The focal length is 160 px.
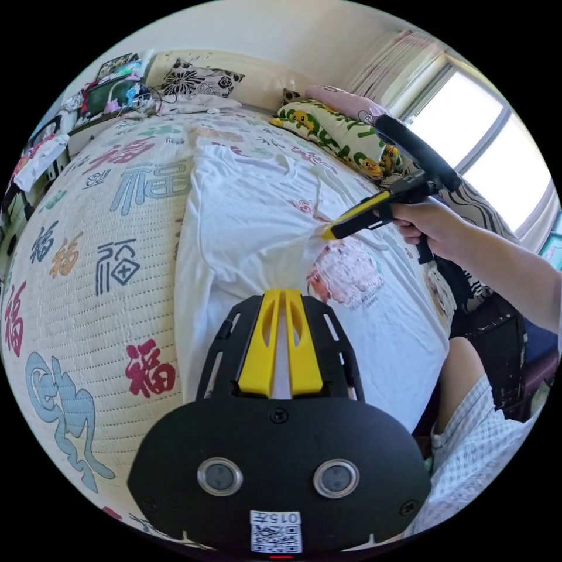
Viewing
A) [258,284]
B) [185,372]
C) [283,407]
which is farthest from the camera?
[258,284]

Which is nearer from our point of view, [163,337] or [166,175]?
[163,337]

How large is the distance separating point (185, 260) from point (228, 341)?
0.444ft

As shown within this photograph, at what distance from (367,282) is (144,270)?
0.361 m

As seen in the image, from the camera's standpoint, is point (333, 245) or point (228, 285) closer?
point (228, 285)

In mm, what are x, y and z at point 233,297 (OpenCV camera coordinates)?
(-57, 12, 185)

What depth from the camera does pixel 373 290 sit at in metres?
0.298

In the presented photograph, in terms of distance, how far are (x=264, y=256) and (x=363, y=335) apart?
0.637ft

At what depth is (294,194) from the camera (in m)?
0.350

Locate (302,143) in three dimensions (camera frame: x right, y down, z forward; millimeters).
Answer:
(113, -831, 739)

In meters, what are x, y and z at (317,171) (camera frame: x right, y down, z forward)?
(0.121, -0.402, 0.484)

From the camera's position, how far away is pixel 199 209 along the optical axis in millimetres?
219

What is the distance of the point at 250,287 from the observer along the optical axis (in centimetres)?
19.2

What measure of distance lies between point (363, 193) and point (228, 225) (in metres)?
0.710

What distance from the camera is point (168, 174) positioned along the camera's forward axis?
0.232 metres

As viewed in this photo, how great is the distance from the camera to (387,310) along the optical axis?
0.955 feet

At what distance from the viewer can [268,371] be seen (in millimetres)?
67

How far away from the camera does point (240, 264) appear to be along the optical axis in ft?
0.672

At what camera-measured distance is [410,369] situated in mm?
250

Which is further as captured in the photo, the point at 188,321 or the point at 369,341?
the point at 369,341

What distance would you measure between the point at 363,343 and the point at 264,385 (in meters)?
0.220

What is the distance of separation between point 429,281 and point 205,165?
843mm

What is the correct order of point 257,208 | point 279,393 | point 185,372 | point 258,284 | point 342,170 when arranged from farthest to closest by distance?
point 342,170 → point 257,208 → point 258,284 → point 279,393 → point 185,372
